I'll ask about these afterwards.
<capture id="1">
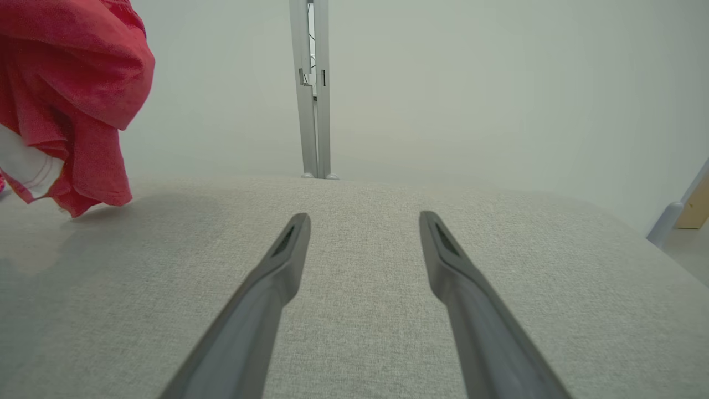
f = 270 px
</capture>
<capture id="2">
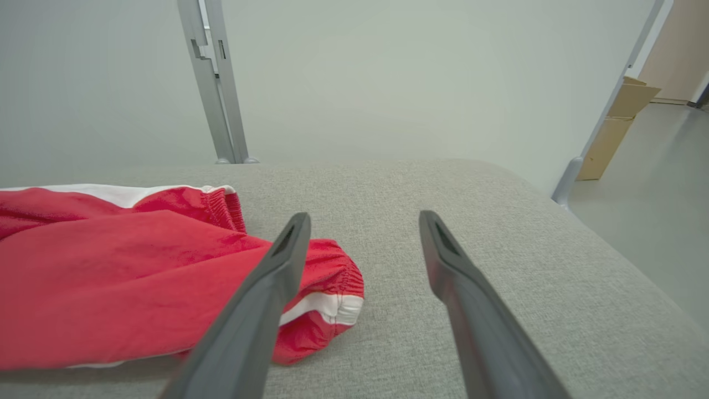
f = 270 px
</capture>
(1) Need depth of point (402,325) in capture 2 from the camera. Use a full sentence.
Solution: Along the camera's viewing axis, point (402,325) in capture 2 is 195 millimeters out.
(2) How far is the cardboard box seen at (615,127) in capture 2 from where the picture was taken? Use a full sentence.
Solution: The cardboard box seen at (615,127) in capture 2 appears at a camera distance of 1116 millimeters.
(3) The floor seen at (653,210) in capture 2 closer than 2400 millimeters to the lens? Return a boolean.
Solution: true
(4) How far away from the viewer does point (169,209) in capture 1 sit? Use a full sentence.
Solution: The camera is separated from point (169,209) in capture 1 by 337 millimeters.
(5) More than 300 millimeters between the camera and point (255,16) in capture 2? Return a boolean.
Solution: true
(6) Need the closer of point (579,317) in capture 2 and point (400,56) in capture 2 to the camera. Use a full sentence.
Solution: Comparing how far point (579,317) in capture 2 and point (400,56) in capture 2 are from the camera, the nearer is point (579,317) in capture 2.
